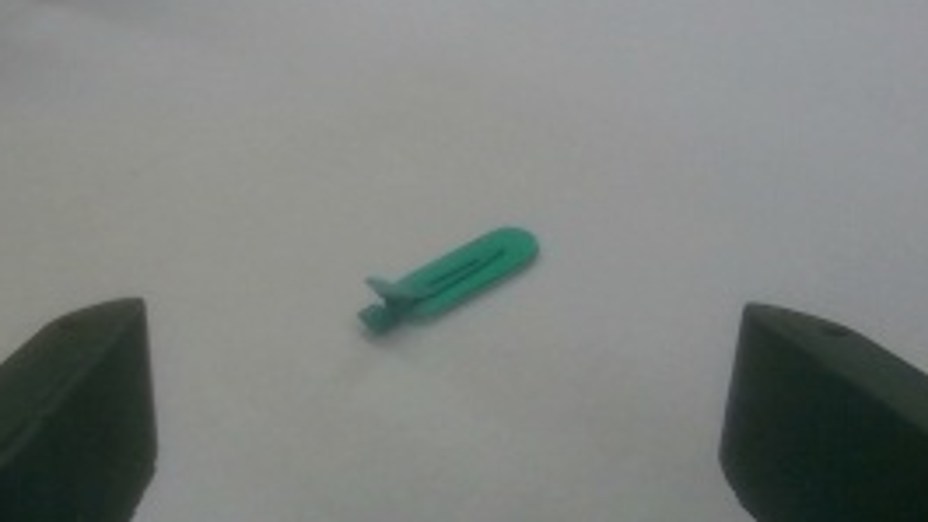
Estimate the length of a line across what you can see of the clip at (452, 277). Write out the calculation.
Real size ≈ 5.3 cm
Edge pixels: (361, 313), (538, 244)
Size in pixels = √((538 − 361)² + (313 − 244)²) = 190 px
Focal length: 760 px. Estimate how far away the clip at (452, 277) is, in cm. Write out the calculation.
Distance = focal length × real size / size in pixels = 760 × 5.3 / 190 = 21.2 cm
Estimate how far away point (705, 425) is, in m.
0.17
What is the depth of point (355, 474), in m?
0.17
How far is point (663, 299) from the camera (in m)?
0.20
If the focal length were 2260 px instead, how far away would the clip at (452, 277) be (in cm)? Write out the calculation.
Distance = focal length × real size / size in pixels = 2260 × 5.3 / 190 = 63.0 cm
